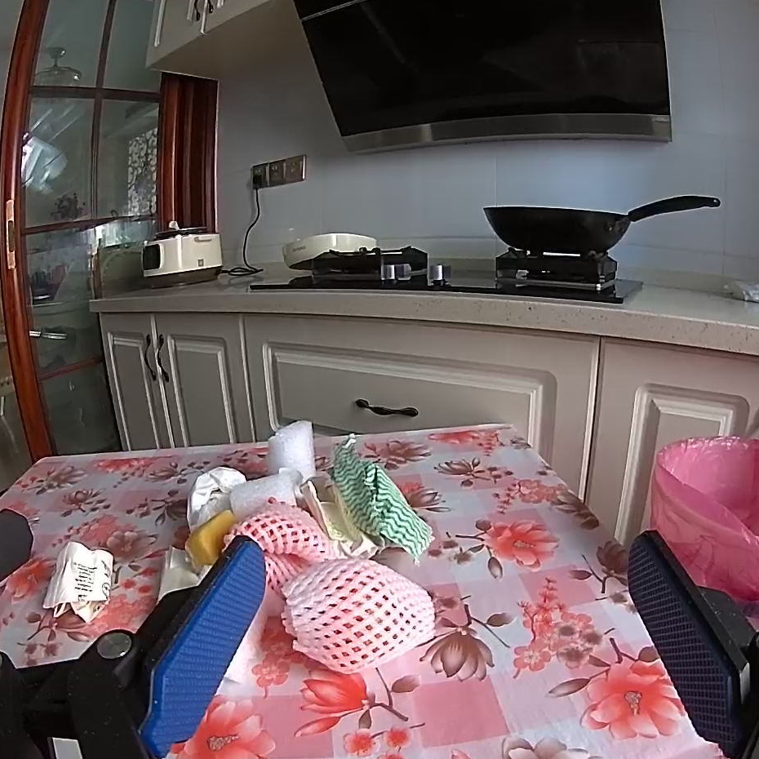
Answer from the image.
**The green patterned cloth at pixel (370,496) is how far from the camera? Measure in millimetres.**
436

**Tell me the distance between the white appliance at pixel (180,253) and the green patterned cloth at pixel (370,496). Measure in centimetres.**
138.9

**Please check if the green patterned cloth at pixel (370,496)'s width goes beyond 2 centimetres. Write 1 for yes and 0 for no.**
1

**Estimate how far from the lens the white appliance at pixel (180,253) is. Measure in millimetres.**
1413

